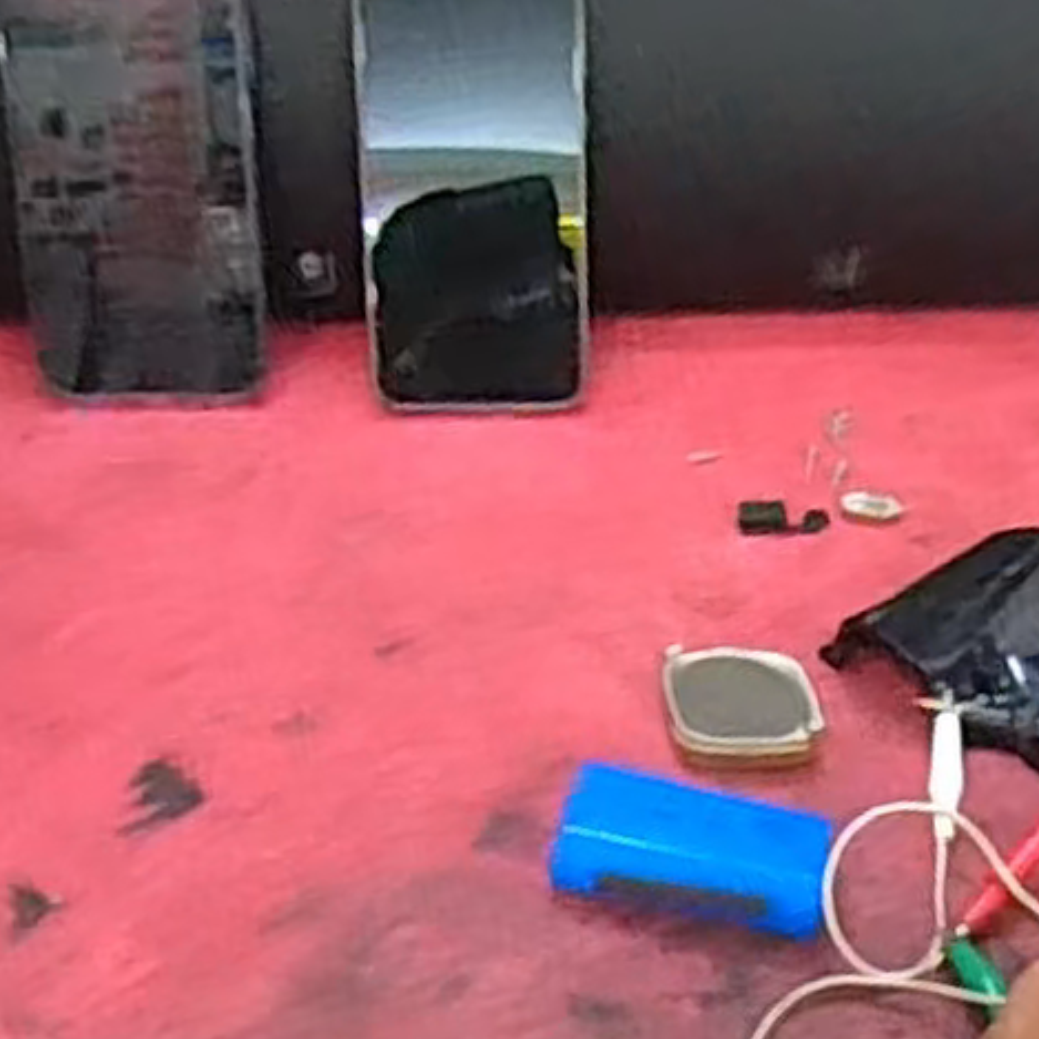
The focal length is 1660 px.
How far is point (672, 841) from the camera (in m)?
0.393
